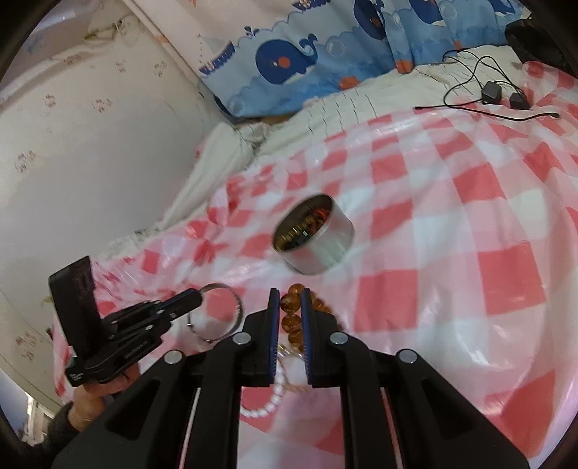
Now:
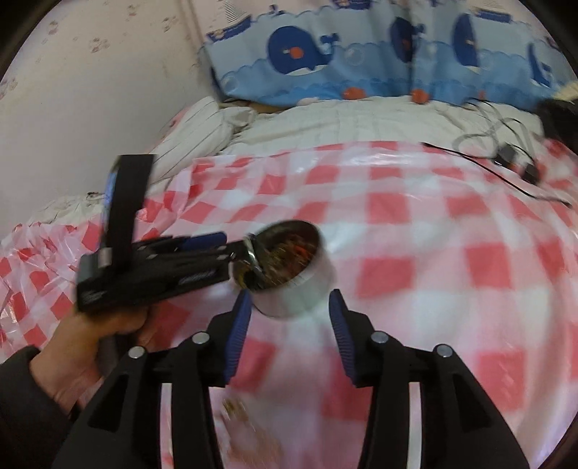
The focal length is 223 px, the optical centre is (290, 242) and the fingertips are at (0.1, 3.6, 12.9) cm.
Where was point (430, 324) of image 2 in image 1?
[429, 239]
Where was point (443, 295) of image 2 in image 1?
[438, 216]
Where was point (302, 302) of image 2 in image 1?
[330, 255]
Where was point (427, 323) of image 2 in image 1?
[427, 239]
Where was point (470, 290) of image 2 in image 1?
[460, 207]
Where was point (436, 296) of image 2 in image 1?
[433, 218]
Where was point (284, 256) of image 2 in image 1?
[310, 223]
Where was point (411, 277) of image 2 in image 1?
[411, 212]
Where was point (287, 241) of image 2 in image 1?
[312, 213]
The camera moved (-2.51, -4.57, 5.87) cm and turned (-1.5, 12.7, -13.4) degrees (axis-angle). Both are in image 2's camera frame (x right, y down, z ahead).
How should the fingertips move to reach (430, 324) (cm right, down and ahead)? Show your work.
In image 1: (429, 239)
Lens distortion: too large to triangulate
Depth ≈ 13.8 cm
Right of the camera ≈ 10.8 cm
Down from the camera ≈ 6.4 cm
From the fingertips = (right, down, depth) - fingertips = (10.8, 6.4, 13.8) - (0.1, 3.6, 12.9) = (10.7, 2.8, 0.9) cm
Between the fingers? no
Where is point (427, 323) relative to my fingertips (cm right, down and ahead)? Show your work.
In image 1: (427, 239)
Lens distortion: too large to triangulate
Depth ≈ 14.0 cm
Right of the camera ≈ 10.6 cm
Down from the camera ≈ 6.3 cm
From the fingertips = (right, down, depth) - fingertips = (10.6, 6.3, 14.0) - (0.1, 3.6, 12.9) = (10.5, 2.7, 1.1) cm
Between the fingers? no
